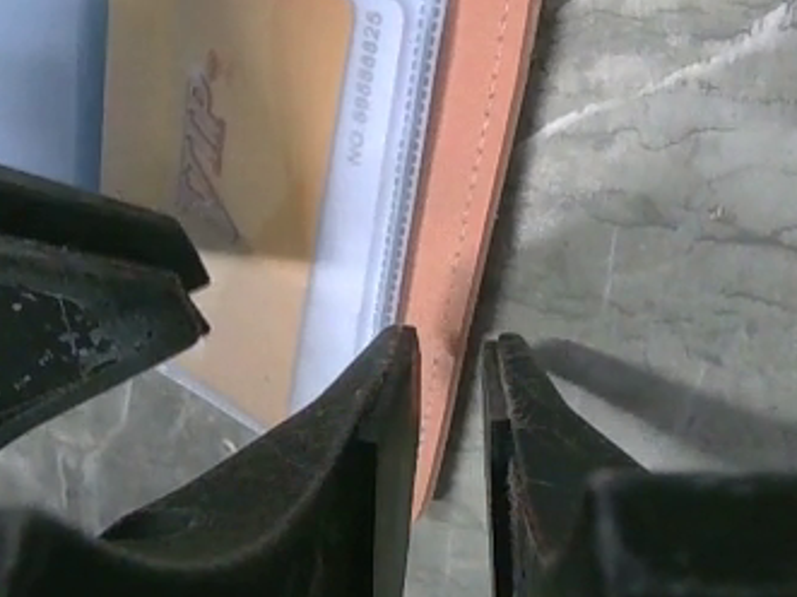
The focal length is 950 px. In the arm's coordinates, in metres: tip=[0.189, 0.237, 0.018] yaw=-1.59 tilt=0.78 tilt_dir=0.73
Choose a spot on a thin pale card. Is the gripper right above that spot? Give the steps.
Thin pale card: pixel (225, 46)
Going straight down, the gripper lands at: (500, 320)
Error right in the picture ~ -0.048 m
Error up in the picture ~ 0.042 m
Picture right, in the arm's axes = (cos(yaw), sin(yaw)) = (cos(-1.59), sin(-1.59)) = (-0.019, -1.000)
Picture up, in the arm's axes = (-sin(yaw), cos(yaw)) = (1.000, -0.019)
Move = error right * picture right + error up * picture up = -0.048 * (-0.019, -1.000) + 0.042 * (1.000, -0.019) = (0.043, 0.047) m
Target = tip + move = (0.189, 0.237) + (0.043, 0.047) = (0.232, 0.284) m
Length of the move = sqrt(0.043**2 + 0.047**2) = 0.064 m
Lined up (within 0.02 m)? 0.064 >= 0.02, so no
